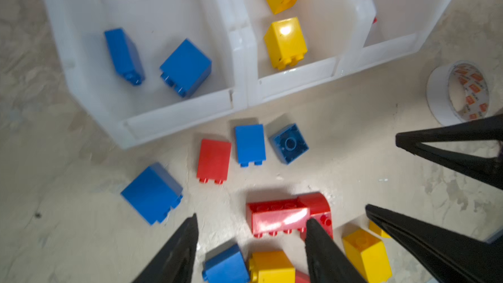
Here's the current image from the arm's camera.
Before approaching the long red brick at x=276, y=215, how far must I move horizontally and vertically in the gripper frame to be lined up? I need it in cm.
Go 2.6cm right and 7.7cm down.
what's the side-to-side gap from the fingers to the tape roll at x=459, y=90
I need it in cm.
Maybe 33.3cm right.
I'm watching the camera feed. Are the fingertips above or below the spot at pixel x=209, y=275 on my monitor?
In the frame, the fingertips are above the spot at pixel x=209, y=275.
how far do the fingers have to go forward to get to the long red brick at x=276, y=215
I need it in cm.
About 7.0cm.
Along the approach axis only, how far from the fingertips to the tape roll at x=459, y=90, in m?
0.224m along the approach axis.
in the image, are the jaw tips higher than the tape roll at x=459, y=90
No.
